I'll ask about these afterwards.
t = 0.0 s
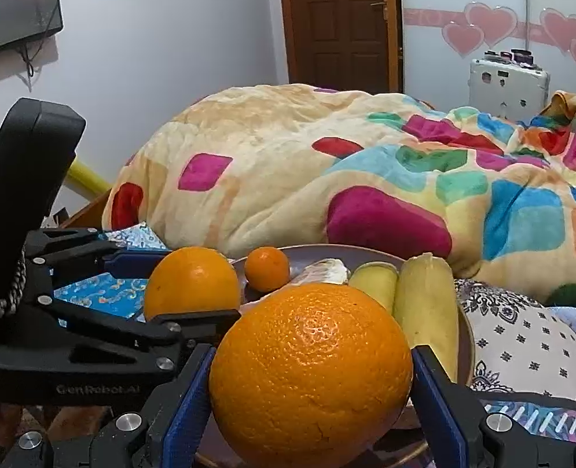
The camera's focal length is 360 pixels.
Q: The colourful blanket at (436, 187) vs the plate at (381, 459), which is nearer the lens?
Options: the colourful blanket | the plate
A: the plate
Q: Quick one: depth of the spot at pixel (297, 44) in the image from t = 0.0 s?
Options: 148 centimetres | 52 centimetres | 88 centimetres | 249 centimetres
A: 249 centimetres
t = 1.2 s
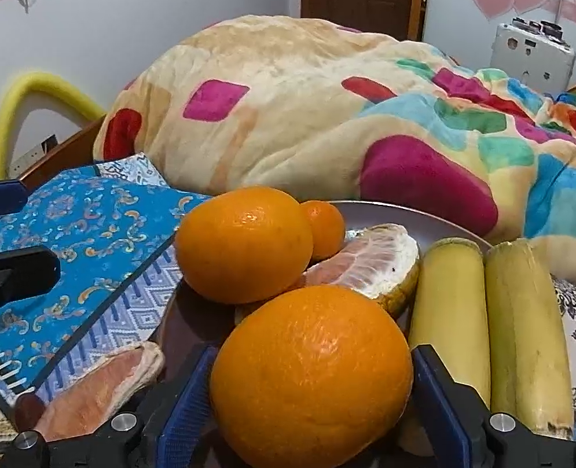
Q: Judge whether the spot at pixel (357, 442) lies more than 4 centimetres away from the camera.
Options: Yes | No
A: Yes
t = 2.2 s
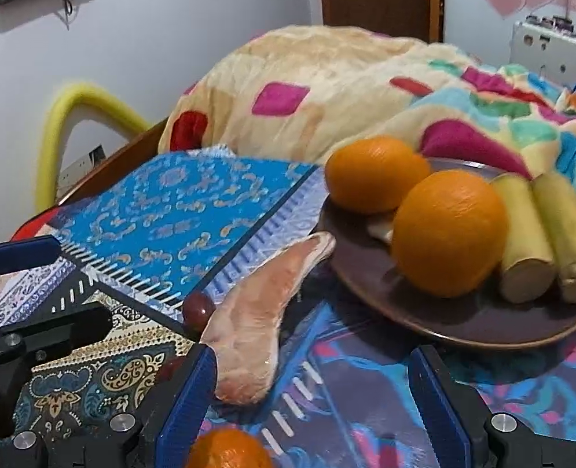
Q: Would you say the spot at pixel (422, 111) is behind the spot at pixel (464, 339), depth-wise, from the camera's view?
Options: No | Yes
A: Yes
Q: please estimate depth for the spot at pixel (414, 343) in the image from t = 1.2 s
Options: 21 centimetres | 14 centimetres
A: 14 centimetres
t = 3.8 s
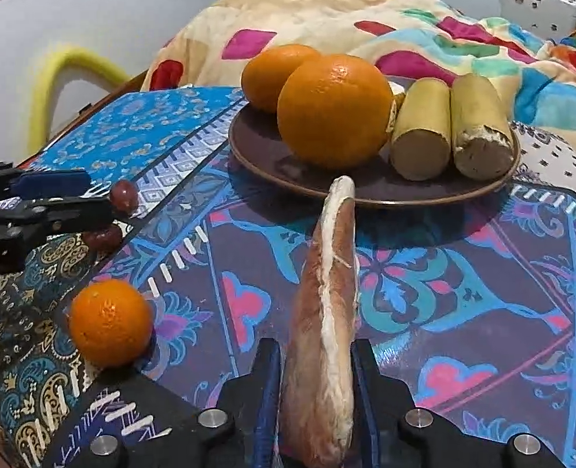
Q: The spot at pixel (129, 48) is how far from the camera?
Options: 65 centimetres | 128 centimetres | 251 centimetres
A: 128 centimetres
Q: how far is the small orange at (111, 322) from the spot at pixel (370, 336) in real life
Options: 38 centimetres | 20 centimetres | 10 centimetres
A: 10 centimetres
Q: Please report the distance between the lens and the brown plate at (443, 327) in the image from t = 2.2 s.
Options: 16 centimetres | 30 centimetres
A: 16 centimetres
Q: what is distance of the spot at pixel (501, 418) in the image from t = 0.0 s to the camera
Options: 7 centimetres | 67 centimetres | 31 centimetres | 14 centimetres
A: 7 centimetres
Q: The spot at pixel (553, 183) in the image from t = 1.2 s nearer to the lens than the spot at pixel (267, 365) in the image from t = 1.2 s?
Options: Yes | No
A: No
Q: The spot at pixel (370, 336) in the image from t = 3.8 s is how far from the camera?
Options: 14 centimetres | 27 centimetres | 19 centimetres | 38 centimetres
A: 14 centimetres
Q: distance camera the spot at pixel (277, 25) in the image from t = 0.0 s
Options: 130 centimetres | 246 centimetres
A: 246 centimetres
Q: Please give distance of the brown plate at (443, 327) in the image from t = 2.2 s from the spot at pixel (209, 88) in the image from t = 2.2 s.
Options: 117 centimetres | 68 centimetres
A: 68 centimetres
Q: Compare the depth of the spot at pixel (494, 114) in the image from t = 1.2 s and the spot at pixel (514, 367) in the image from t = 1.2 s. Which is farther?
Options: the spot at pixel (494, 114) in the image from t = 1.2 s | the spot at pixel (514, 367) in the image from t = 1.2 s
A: the spot at pixel (494, 114) in the image from t = 1.2 s
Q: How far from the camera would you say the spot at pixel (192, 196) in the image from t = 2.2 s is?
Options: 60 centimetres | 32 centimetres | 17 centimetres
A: 32 centimetres
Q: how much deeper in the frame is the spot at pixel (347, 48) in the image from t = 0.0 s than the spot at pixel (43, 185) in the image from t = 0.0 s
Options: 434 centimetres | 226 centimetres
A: 226 centimetres
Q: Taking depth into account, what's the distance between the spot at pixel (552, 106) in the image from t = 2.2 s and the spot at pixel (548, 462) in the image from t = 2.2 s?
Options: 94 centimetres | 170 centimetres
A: 94 centimetres
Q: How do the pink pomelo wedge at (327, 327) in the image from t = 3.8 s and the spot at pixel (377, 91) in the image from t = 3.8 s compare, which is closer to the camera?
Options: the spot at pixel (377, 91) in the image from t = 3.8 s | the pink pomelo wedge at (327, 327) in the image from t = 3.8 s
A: the pink pomelo wedge at (327, 327) in the image from t = 3.8 s
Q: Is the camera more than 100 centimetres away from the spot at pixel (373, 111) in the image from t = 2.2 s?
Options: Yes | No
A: No
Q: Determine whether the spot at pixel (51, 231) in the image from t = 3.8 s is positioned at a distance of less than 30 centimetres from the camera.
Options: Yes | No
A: Yes
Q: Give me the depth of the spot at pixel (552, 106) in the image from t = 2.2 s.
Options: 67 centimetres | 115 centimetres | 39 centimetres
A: 67 centimetres
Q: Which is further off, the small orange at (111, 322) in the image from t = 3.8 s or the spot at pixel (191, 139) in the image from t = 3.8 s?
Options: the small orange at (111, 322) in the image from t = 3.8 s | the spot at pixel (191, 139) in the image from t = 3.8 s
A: the spot at pixel (191, 139) in the image from t = 3.8 s
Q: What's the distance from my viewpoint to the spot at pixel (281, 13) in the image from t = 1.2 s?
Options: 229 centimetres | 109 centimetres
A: 229 centimetres
